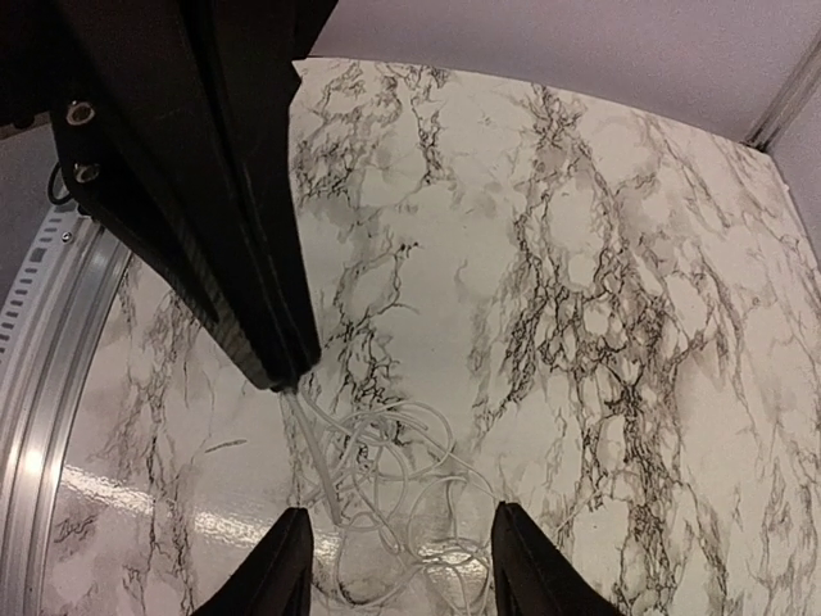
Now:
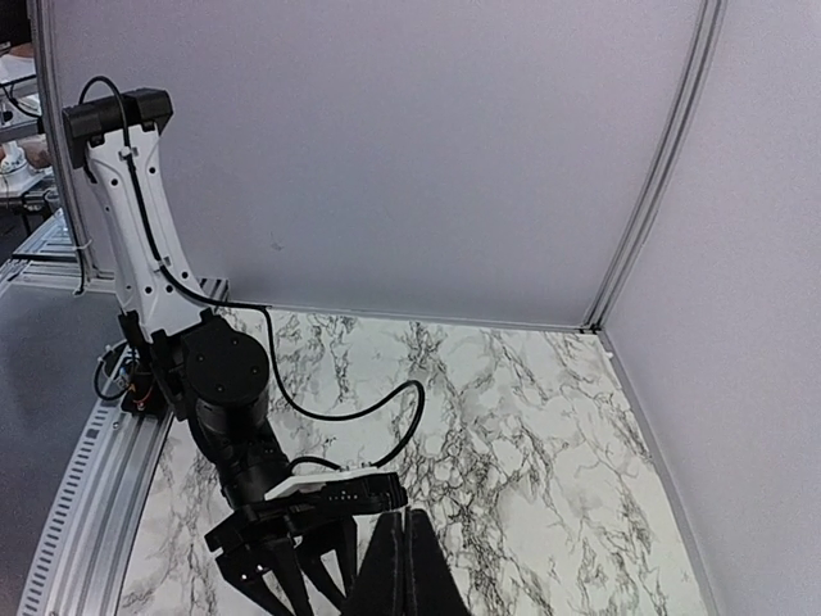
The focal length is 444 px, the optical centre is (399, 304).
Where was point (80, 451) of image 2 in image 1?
[19, 284]
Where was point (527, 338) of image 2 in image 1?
[692, 136]
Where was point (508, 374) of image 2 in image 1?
[676, 178]
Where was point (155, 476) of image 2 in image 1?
[111, 314]
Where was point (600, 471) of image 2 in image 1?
[795, 352]
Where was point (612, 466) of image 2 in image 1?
[806, 347]
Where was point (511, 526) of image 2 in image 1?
[692, 428]
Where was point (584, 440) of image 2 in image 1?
[775, 300]
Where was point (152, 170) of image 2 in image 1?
out of view
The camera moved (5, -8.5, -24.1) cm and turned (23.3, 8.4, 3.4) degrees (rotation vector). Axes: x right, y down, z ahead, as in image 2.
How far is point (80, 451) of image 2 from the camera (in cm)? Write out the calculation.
Same point in image 1: (19, 284)
Lens distortion: too large to triangulate
Depth by eye ≈ 46.3 cm
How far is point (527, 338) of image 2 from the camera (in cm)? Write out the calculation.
Same point in image 1: (692, 136)
Lens distortion: too large to triangulate
Depth by eye ≈ 76.5 cm
